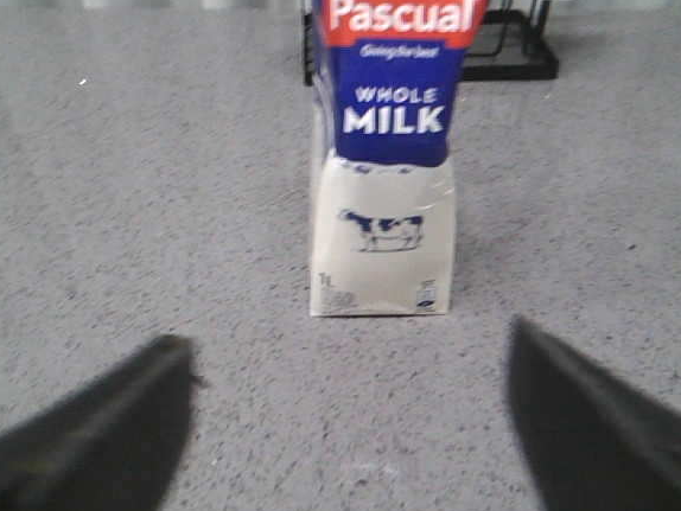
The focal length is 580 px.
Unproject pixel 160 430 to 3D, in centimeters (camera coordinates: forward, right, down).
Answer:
(10.1, -3.0, 3.0)

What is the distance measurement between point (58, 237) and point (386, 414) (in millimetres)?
231

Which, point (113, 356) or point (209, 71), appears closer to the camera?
point (113, 356)

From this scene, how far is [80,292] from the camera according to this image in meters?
0.332

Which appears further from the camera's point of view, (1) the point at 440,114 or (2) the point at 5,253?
(2) the point at 5,253

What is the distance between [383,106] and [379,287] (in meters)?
0.106

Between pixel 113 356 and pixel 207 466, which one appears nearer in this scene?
pixel 207 466

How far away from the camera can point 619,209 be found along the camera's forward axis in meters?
0.386

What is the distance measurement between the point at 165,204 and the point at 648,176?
33.6 centimetres

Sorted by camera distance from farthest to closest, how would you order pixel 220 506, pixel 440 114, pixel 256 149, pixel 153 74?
pixel 153 74 > pixel 256 149 > pixel 220 506 > pixel 440 114

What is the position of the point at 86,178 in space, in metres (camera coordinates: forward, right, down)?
(0.412, -0.177, -0.054)

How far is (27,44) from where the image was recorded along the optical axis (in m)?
0.573

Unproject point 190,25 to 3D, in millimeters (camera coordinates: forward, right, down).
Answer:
(612, -157, -241)

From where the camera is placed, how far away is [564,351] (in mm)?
103

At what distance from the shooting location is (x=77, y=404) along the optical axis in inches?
3.37

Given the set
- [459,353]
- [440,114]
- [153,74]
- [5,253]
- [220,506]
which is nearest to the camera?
[440,114]

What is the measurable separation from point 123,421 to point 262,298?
24.1 cm

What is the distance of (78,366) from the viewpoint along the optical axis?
11.60 inches

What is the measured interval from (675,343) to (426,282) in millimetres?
134

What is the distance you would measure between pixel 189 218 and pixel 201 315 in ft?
0.281

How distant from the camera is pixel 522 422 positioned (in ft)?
0.375

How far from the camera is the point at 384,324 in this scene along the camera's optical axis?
0.313 m

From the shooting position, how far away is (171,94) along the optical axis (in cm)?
50.1
